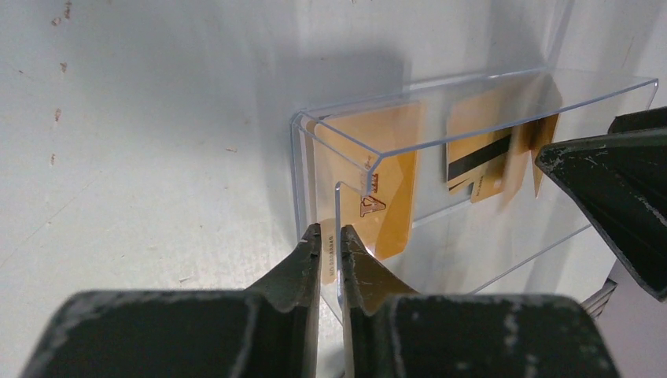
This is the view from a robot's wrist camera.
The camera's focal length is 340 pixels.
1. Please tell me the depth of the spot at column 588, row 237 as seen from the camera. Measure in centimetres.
In camera coordinates, the spot at column 588, row 237 has a depth of 43.2 centimetres.
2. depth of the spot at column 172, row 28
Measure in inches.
The distance between the lens and the spot at column 172, row 28 is 4.4 inches.
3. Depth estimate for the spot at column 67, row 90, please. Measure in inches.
The camera is separated from the spot at column 67, row 90 by 4.1 inches.
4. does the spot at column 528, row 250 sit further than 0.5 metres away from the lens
nope
